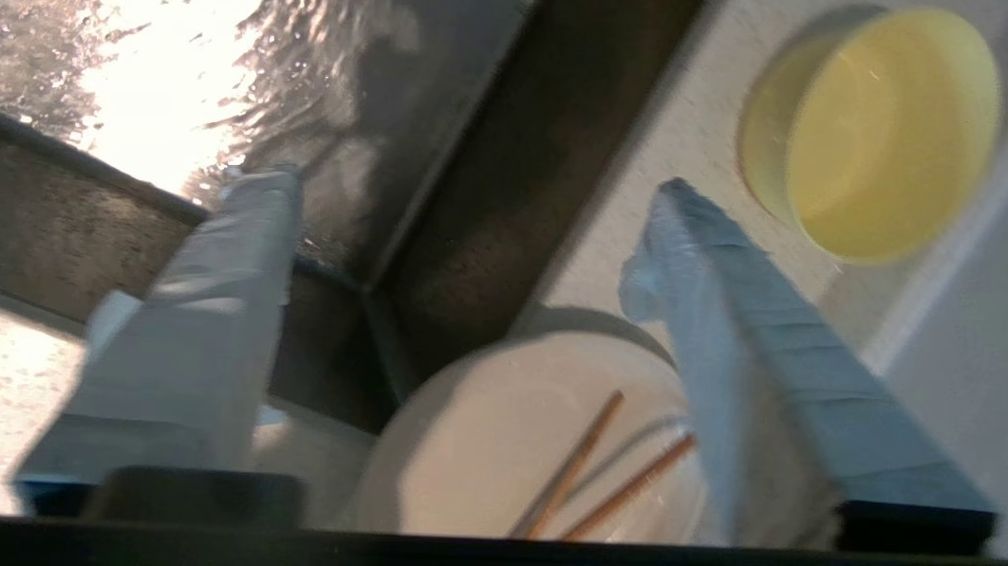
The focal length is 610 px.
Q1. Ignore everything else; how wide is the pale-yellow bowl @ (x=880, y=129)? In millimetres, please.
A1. roughly 121 millimetres

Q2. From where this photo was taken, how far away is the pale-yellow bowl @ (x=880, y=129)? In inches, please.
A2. About 12.7 inches from the camera.

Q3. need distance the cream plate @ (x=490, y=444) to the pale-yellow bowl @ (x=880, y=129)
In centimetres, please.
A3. They're about 26.9 centimetres apart.

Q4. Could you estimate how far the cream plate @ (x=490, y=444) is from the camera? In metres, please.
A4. I'd say 0.336 metres.

